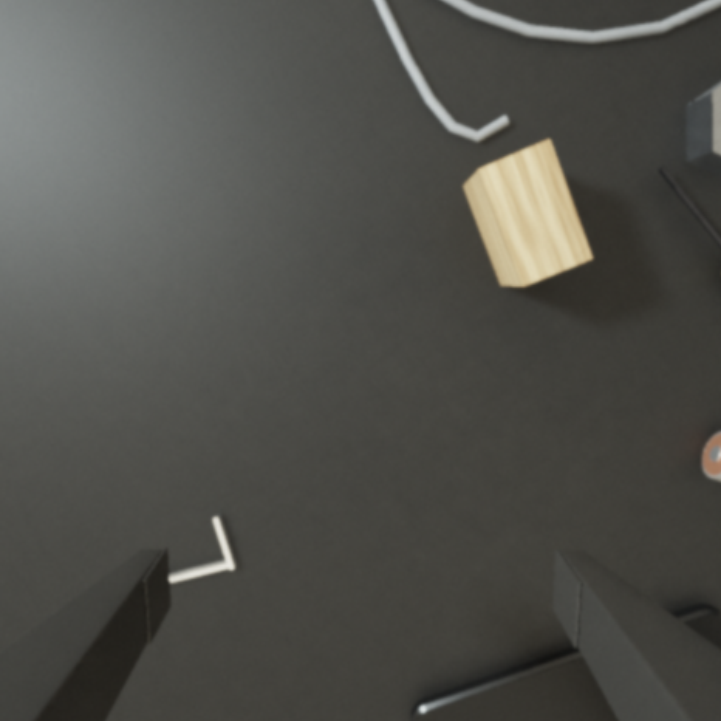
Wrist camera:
- How far does the hex key at (211, 567) lie from the point of view of this shot in millimeters?
= 282
- How far is it from the spot at pixel (444, 112) over to the spot at pixel (265, 369) in millimeters?
= 136
- Find the distance between the block at (526, 217) and the camera. (in millimeters)
= 219
- distance the nut at (715, 129) and the block at (526, 217)
(in millimeters)
= 86
- Guess how far the nut at (715, 129) is from the lens. (in millimeters)
= 232
- Please verify whether the lens is less than 100mm from the spot at pixel (511, 6).
= Nope
- distance from the hex key at (211, 567) to the spot at pixel (611, 461) in millimeters?
= 193
- What depth would a depth sensor at the camera report for the spot at pixel (8, 370) in millimeters?
= 275
